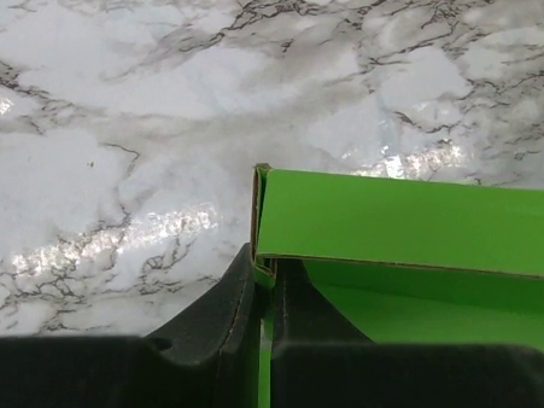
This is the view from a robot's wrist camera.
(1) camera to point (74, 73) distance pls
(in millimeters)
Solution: Approximately 209 mm.
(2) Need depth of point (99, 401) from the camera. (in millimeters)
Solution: Approximately 32 mm.
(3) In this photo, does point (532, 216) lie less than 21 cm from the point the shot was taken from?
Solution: Yep.
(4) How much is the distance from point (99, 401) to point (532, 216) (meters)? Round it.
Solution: Approximately 0.10 m.
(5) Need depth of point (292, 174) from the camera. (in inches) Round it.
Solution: Approximately 4 in.
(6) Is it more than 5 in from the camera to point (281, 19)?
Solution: Yep.
